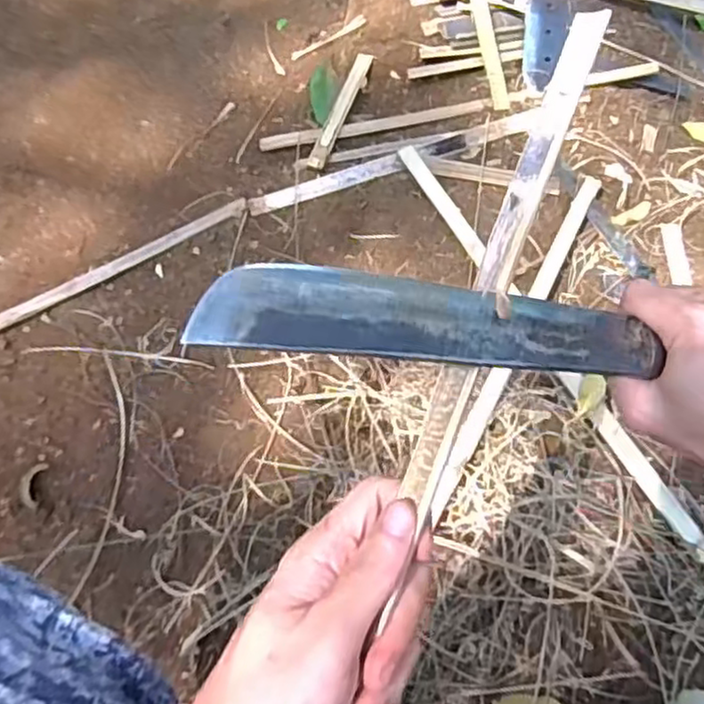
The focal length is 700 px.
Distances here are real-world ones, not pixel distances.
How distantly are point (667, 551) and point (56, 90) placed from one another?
118.6 cm

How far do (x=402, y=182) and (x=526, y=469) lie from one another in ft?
1.458

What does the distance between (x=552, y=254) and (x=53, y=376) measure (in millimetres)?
663

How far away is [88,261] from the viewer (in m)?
1.068

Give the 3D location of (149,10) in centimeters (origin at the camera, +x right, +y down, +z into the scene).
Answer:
(-38.6, -65.7, 131.8)

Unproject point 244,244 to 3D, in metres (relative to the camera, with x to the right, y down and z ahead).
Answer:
(-0.148, -0.159, 1.021)

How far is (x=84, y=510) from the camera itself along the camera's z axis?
2.963 feet

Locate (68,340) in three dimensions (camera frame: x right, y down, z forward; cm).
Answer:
(-36.8, -2.6, 101.0)

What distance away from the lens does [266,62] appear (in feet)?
3.875

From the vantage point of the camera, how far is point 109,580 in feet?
2.826

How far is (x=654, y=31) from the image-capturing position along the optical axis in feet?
3.669

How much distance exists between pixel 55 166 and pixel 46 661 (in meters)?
0.876

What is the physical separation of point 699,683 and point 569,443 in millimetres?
267

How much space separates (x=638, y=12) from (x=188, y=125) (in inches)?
32.95

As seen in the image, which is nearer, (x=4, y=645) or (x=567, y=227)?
(x=4, y=645)

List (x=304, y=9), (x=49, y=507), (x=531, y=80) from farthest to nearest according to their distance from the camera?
(x=304, y=9)
(x=531, y=80)
(x=49, y=507)

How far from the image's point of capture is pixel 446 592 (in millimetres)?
792

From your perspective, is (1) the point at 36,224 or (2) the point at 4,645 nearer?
(2) the point at 4,645

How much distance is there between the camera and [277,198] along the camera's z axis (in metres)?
1.045

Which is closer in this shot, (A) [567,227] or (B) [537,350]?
(B) [537,350]

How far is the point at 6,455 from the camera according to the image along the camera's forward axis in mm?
933

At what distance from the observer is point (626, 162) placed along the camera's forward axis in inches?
39.34

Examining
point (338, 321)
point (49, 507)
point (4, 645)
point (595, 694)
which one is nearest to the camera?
point (338, 321)
